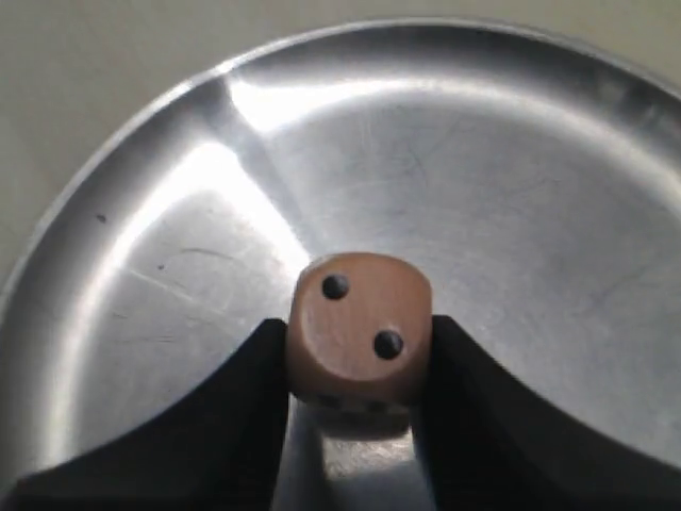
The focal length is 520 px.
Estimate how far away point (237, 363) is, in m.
0.093
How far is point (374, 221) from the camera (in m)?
0.163
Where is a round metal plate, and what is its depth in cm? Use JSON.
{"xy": [511, 181], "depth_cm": 16.6}
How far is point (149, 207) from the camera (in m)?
0.170
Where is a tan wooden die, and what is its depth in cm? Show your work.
Location: (360, 331)
Endpoints: (352, 399), (368, 253)
Size in the image = √((368 - 352)² + (399 - 253)²) = 147 px
True size ≈ 2.9 cm
Depth = focal length · true size / size in the image = 520 · 2.9 / 147 = 10.3 cm
